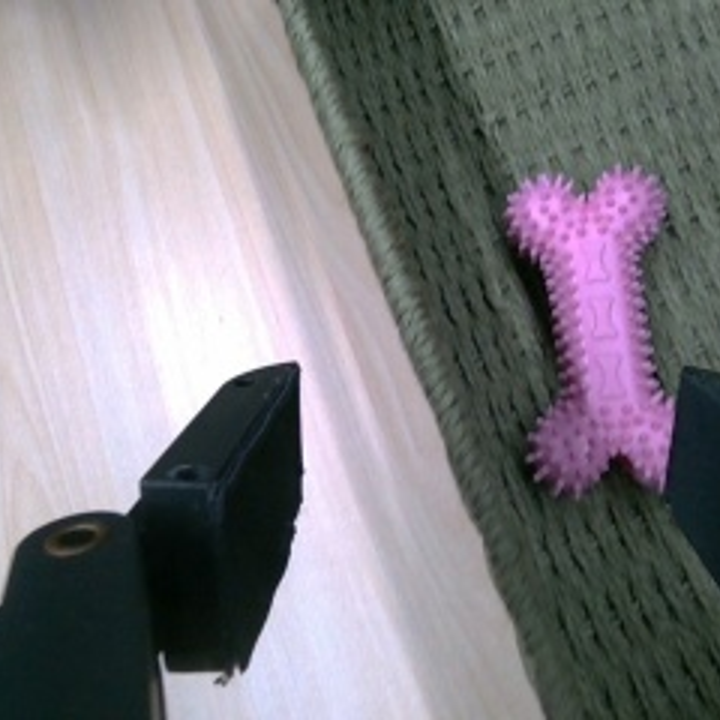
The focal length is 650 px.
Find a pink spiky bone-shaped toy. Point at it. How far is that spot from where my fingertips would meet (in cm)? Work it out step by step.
Where the fingertips would meet: pixel (473, 397), depth ≈ 11.2 cm
Pink spiky bone-shaped toy: pixel (598, 328), depth ≈ 22.6 cm
Ahead = object depth − fingertip depth = 22.6 − 11.2 = 11.4 cm
Right of the fingertips ≈ 5.2 cm
Down from the fingertips ≈ -1.7 cm
Distance = √(ahead² + right² + down²) = √(11.4² + 5.2² + (-1.7)²) = 12.6 cm
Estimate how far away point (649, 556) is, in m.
0.234
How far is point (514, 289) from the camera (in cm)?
26.1
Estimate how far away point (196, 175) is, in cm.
29.5
